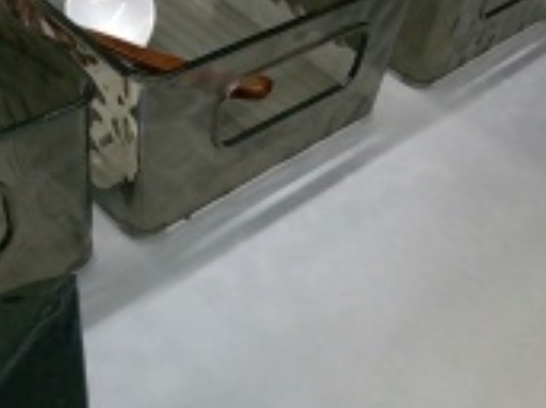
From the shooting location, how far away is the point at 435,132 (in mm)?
352

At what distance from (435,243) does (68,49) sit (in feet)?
0.542

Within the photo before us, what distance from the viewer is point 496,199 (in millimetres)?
323

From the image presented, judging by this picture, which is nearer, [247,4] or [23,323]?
[23,323]

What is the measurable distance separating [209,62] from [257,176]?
0.084 m

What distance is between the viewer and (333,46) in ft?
1.180

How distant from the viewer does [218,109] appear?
0.252 m

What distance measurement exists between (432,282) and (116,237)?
127 mm

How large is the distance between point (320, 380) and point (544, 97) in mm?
237

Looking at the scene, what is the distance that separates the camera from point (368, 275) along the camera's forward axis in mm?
277

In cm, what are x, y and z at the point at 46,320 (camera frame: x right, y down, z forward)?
(-2.8, 1.4, 8.4)

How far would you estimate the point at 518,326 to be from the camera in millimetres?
271

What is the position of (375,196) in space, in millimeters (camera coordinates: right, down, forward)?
(46, -3, 311)

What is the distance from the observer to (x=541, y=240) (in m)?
0.308

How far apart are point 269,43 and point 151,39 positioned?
0.438ft

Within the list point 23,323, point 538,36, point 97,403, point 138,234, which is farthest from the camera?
point 538,36

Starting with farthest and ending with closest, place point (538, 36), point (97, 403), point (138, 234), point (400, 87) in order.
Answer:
point (538, 36), point (400, 87), point (138, 234), point (97, 403)

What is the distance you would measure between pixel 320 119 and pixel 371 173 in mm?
35

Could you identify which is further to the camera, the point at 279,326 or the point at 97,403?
the point at 279,326

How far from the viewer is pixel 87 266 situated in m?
0.258

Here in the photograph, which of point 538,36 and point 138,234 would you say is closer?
point 138,234

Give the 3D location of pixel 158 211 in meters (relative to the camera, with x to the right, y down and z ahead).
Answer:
(-0.044, 0.003, 0.264)

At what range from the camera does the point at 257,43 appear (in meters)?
0.243
